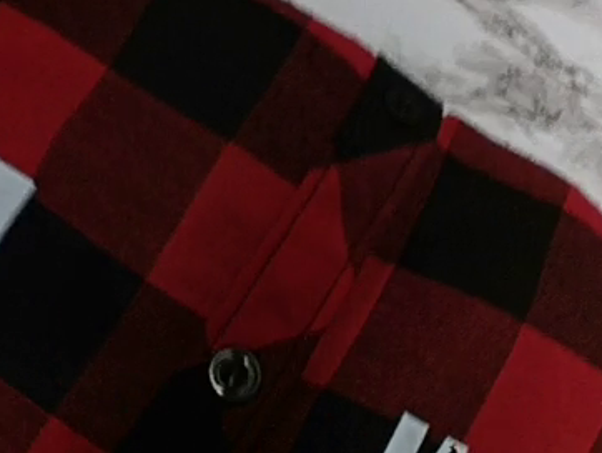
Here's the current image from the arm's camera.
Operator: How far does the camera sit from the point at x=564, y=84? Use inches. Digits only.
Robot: 7.7
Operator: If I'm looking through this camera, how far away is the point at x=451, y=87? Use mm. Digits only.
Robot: 191
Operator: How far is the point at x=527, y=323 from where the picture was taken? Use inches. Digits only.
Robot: 5.7
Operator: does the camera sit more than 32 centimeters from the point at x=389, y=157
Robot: No.
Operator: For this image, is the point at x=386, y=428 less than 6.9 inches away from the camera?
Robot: Yes.
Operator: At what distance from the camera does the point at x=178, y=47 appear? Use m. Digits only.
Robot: 0.141
